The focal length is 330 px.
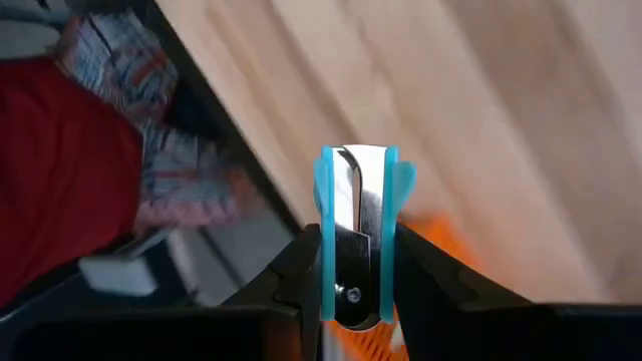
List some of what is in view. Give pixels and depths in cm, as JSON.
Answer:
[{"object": "blue staple remover", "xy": [356, 233], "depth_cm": 8.9}]

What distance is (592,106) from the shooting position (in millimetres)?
162

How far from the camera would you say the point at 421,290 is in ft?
0.239

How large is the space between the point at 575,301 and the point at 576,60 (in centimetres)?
14.8

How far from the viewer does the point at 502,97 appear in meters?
0.179

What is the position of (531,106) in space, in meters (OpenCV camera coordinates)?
(0.111, -0.040, 0.175)

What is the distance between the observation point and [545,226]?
19.6 cm

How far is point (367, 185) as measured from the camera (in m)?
0.090

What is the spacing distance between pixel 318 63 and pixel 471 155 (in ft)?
0.386

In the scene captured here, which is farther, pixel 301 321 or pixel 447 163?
pixel 447 163

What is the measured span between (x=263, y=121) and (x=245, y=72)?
0.040m

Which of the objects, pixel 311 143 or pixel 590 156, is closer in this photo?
pixel 590 156

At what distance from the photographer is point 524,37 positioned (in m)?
0.163

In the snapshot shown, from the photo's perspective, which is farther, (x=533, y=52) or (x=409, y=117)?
(x=409, y=117)

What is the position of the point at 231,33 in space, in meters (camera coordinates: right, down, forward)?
(-0.073, -0.112, 0.246)

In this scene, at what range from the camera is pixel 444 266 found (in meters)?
0.074

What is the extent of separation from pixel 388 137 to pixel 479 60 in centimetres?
7.1

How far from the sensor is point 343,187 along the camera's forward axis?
91mm
